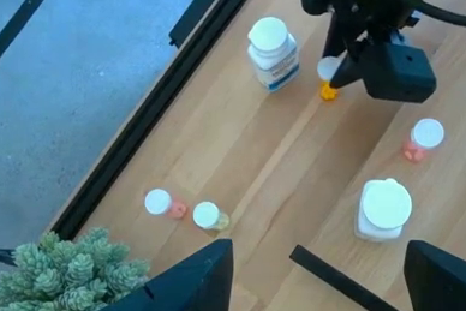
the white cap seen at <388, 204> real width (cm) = 3.8
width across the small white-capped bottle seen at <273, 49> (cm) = 5.1
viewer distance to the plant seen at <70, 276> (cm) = 33.3
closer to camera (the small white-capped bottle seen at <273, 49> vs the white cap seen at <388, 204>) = white cap
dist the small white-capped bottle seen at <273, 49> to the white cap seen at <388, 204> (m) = 0.206
